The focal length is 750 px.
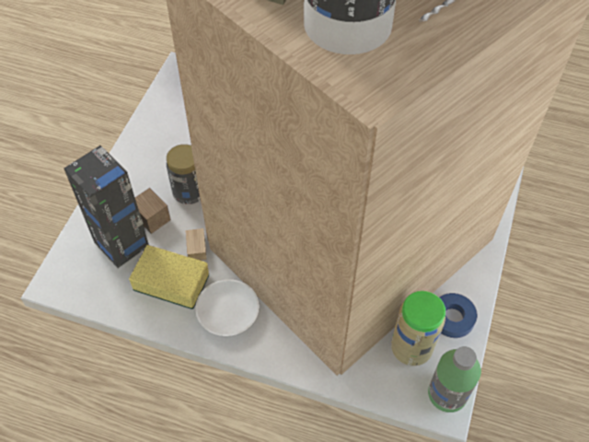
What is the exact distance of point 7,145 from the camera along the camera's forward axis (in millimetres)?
2190

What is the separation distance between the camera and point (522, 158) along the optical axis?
1085mm

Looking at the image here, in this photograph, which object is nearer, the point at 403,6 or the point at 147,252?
the point at 403,6

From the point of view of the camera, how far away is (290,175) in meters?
0.85

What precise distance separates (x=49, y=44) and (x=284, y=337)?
5.419 feet

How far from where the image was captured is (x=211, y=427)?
1.73m

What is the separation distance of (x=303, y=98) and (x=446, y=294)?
58.4cm

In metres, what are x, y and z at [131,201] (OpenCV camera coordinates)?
(-0.253, -0.031, 1.157)

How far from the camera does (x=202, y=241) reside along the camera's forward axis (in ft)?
4.11

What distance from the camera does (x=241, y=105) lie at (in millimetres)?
846

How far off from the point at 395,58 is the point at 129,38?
74.46 inches

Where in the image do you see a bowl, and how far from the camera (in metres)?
(226,308), 1.208 metres

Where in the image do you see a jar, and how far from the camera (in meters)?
(182, 174), 1.253 meters

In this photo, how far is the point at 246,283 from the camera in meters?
1.23

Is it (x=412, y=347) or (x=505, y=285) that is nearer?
(x=412, y=347)

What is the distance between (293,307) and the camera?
111.8 centimetres

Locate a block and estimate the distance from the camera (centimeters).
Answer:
[196,244], 125.1 centimeters

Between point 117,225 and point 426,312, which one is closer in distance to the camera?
point 426,312

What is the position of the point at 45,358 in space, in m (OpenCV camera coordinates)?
(-0.607, 0.335, 1.819)

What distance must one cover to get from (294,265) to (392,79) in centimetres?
37.8
